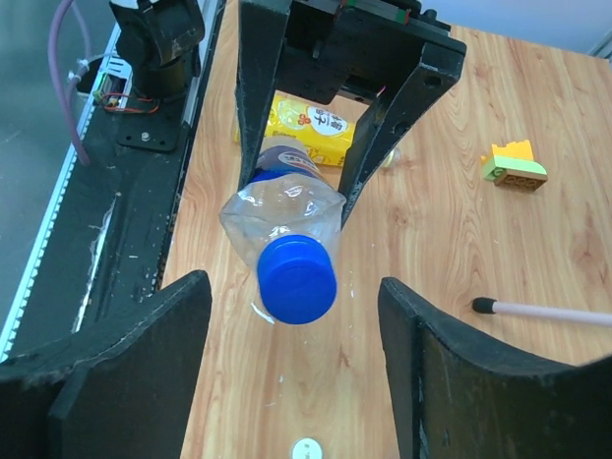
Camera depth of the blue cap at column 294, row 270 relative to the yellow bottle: closer.
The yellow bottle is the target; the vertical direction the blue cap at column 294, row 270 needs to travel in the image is up.
